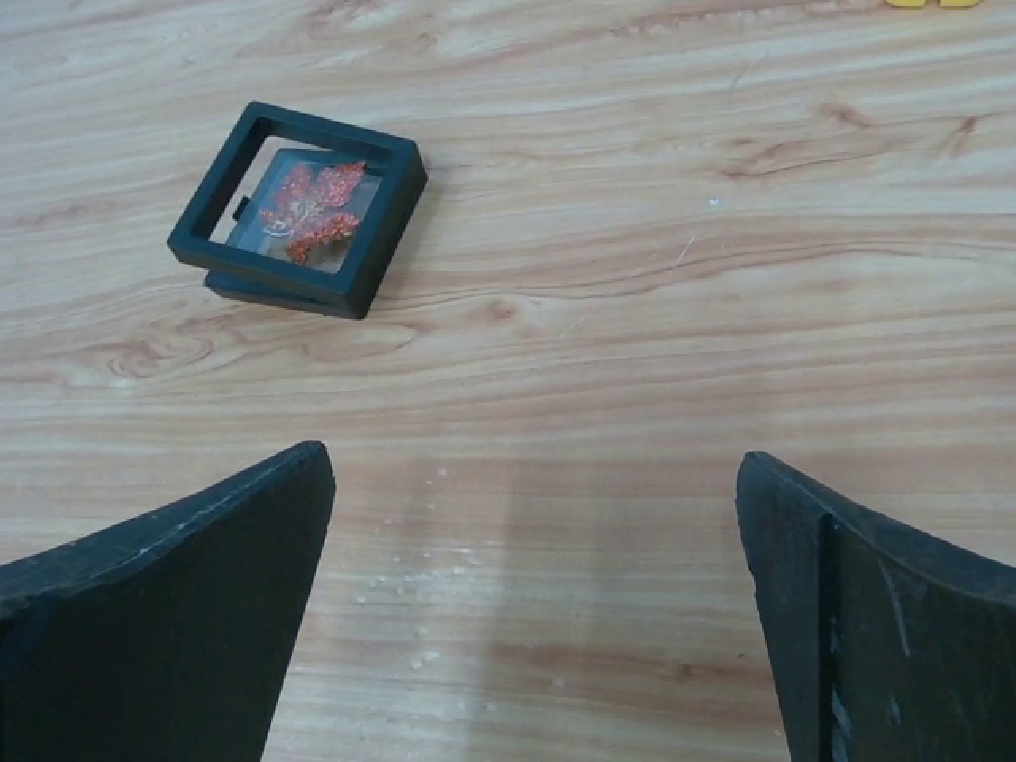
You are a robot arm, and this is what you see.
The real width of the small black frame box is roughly 2.9in.
